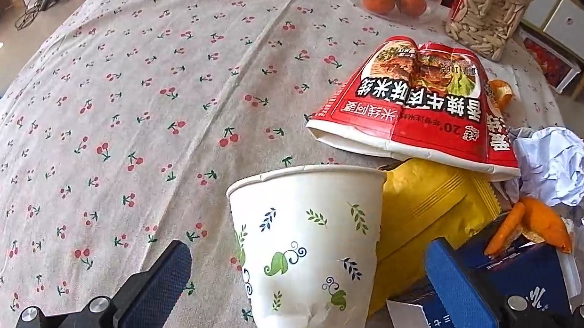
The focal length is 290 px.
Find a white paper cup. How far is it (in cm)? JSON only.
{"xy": [309, 257], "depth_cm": 11.7}
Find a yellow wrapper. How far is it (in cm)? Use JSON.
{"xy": [427, 214], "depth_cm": 15.3}
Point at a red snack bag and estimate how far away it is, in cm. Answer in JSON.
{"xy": [413, 106], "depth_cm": 16.3}
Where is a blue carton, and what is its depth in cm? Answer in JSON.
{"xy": [520, 273], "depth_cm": 11.9}
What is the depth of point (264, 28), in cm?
27.4
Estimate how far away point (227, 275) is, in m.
0.162
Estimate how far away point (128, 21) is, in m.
0.280
